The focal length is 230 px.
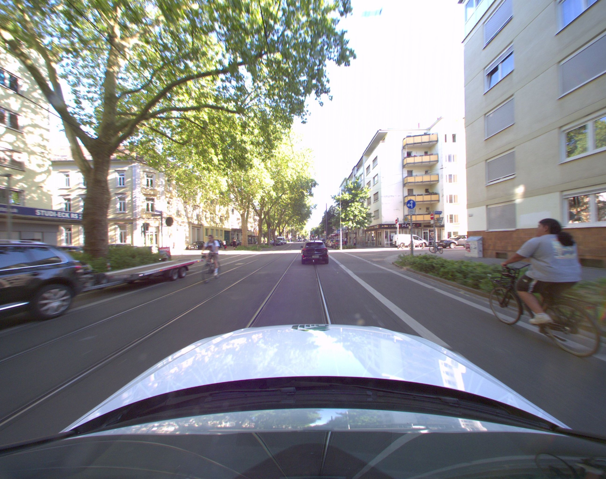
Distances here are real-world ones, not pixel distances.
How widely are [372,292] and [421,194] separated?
1183 inches

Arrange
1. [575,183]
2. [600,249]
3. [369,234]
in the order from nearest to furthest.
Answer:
[600,249] < [575,183] < [369,234]

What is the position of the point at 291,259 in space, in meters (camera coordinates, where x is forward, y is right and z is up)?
(17.79, -1.21, -1.64)

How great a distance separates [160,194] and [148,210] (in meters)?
2.83

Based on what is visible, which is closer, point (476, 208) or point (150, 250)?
point (150, 250)

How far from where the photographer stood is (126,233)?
30662mm

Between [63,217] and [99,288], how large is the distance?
17.6m

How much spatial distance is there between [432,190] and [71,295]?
124ft

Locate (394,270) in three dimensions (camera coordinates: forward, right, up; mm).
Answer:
(10963, 4206, -1534)

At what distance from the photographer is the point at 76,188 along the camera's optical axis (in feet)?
101

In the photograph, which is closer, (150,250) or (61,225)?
(150,250)

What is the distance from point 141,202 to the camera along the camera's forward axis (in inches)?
1226

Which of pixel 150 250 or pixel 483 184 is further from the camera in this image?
pixel 483 184

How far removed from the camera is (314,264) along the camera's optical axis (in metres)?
13.8

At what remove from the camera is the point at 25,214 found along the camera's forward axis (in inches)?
618

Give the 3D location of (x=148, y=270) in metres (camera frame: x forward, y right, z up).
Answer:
(8.41, -5.88, -1.17)

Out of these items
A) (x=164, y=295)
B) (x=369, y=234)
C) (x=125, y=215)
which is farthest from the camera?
(x=369, y=234)

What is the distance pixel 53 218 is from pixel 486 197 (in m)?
30.7

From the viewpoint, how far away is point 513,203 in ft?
40.0

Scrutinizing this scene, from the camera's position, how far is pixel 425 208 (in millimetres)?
33396

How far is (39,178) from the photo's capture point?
17939 mm

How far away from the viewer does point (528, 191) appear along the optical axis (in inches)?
443

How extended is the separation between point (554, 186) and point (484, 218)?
418 cm
